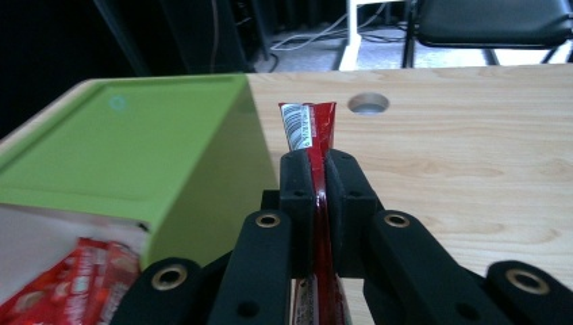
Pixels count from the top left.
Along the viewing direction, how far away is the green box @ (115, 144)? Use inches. 6.9 inches
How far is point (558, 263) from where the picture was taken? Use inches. 7.9 inches
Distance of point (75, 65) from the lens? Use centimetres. 115.6 centimetres
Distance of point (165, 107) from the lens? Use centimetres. 19.7 centimetres
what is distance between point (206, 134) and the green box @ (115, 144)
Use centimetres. 6.1 centimetres
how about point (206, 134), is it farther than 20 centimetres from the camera No
